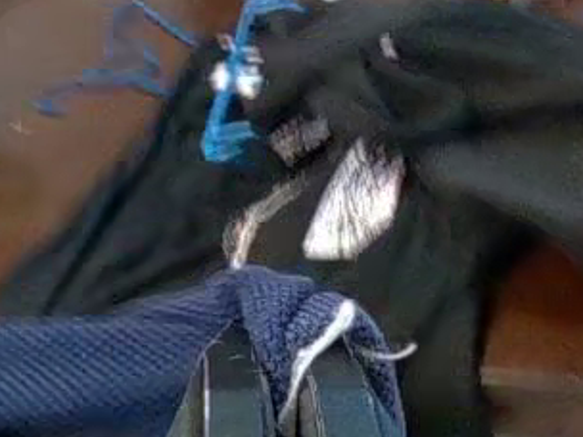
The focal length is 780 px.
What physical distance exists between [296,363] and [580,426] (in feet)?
1.080

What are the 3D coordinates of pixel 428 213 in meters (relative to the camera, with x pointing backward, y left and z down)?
(-0.408, -0.069, -0.002)

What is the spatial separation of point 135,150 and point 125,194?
0.171ft

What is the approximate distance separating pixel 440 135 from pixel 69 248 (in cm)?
26.2

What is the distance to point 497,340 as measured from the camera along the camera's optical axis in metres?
0.379

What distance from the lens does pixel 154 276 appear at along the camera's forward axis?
47.3cm

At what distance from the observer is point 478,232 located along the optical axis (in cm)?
39.0

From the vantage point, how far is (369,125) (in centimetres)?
44.7

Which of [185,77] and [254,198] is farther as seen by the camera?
[185,77]

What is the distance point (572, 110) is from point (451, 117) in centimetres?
6.0

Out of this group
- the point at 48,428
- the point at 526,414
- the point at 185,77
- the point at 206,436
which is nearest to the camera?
the point at 206,436

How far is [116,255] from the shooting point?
50.7 cm

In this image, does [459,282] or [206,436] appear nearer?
[206,436]

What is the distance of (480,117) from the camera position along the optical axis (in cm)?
43.4

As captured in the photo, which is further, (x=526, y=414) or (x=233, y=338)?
(x=526, y=414)

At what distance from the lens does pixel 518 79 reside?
1.402 ft

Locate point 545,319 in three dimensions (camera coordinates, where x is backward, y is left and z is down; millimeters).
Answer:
(-381, -119, 48)

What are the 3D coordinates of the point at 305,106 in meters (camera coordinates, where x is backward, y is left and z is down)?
(-0.474, -0.008, -0.068)

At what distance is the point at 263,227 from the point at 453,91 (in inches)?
5.00

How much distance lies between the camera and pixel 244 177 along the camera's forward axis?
524 millimetres

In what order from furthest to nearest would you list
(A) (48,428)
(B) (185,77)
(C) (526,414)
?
(B) (185,77), (C) (526,414), (A) (48,428)

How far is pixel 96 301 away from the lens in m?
0.471

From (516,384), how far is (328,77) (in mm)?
202
